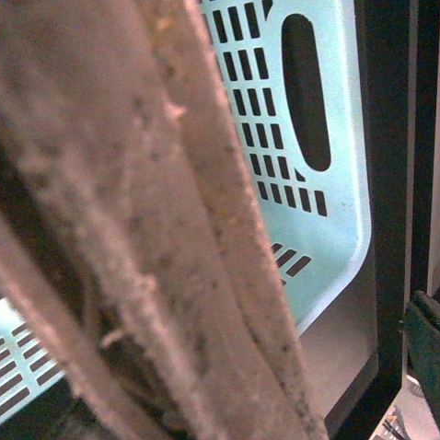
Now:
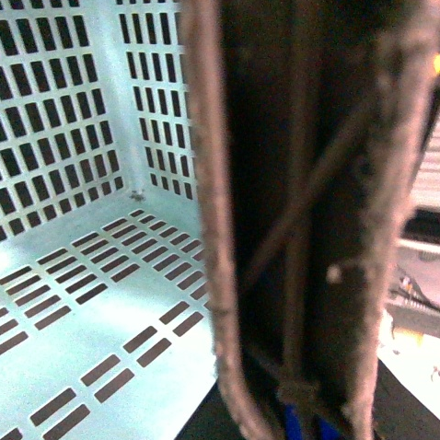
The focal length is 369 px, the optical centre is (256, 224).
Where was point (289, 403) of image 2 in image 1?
moved
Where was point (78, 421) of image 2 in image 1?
out of view
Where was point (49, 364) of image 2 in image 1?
out of view
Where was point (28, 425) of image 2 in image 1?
out of view
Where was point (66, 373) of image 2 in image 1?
out of view
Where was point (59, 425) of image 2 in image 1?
out of view
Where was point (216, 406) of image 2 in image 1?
on the gripper
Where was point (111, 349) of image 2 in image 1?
out of view
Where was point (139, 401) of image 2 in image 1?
out of view
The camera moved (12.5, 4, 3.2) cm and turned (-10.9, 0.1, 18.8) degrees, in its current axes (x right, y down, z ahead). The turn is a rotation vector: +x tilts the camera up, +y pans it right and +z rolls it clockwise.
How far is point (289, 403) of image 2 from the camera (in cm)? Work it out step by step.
In image 1: it moved, so can't triangulate
Depth ~ 7.5 cm
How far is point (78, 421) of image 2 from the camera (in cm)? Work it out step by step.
In image 1: out of view, so can't triangulate
Depth ~ 19.8 cm
